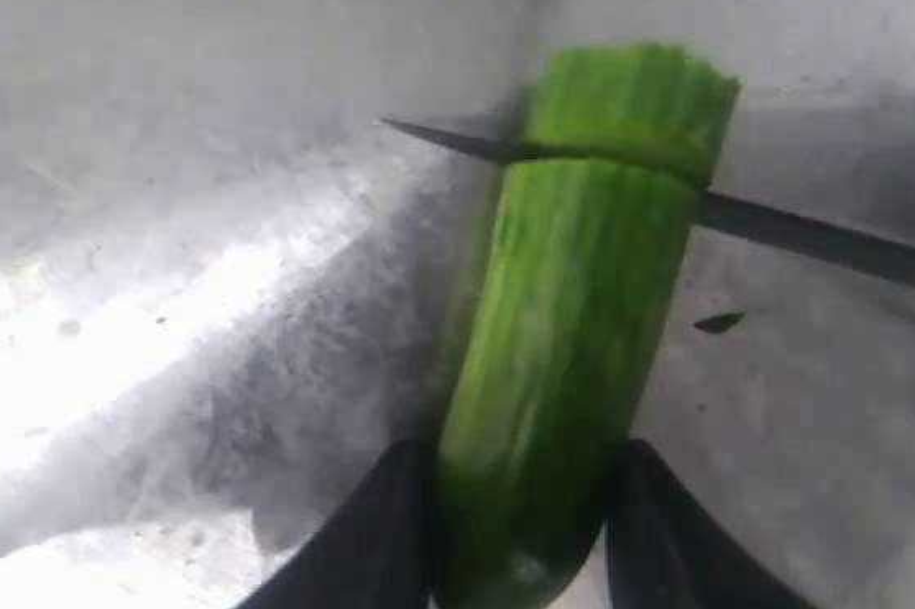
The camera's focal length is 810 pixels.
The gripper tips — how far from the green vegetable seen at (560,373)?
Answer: 30 millimetres
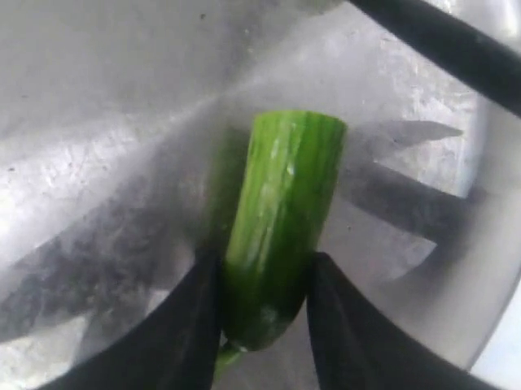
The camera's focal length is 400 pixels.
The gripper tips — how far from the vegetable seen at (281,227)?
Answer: 28 millimetres
